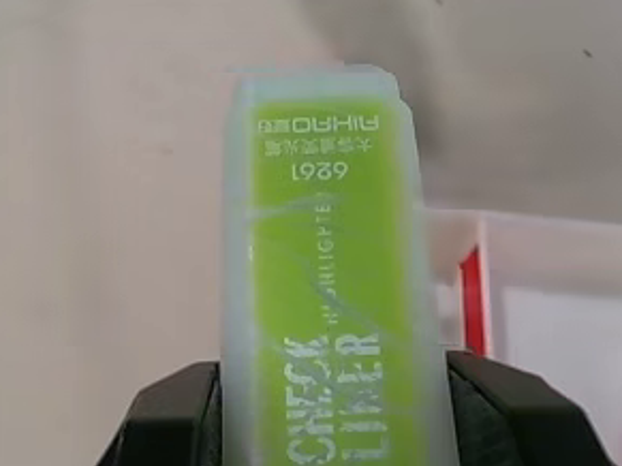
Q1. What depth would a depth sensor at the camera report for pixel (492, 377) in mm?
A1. Somewhere near 87 mm.

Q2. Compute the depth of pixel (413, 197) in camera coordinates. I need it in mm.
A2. That's 104 mm.

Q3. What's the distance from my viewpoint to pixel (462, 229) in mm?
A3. Close to 164 mm.

